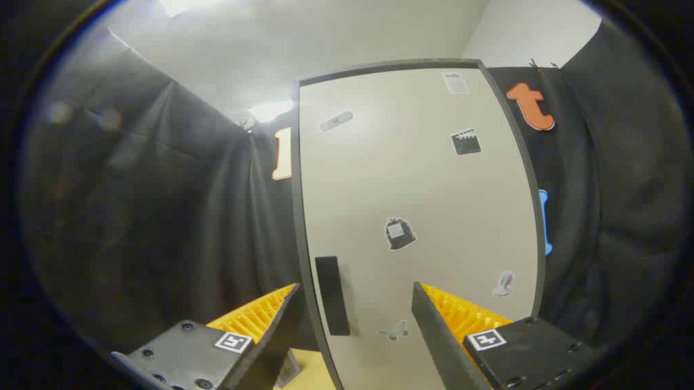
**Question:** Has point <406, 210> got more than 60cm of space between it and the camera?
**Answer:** no

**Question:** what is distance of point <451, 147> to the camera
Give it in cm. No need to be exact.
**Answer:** About 29cm from the camera.

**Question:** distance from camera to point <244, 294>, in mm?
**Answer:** About 789mm from the camera.

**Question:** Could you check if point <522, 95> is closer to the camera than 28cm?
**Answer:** no

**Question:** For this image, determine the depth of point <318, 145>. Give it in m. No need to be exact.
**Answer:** It's roughly 0.34m from the lens.

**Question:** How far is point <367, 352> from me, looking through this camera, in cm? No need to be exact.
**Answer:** Somewhere near 26cm.

